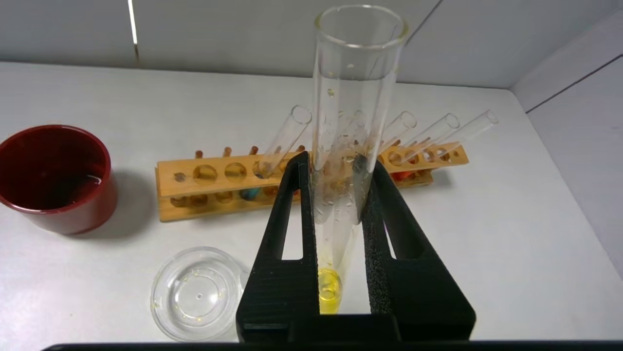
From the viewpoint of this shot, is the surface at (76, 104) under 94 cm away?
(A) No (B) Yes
(B) Yes
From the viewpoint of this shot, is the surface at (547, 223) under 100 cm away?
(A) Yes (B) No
(A) Yes
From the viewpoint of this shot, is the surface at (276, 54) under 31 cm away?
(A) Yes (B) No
(B) No
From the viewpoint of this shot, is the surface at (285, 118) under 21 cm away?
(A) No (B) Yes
(A) No
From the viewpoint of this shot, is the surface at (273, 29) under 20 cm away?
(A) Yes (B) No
(B) No
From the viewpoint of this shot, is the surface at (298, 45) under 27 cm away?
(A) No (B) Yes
(A) No
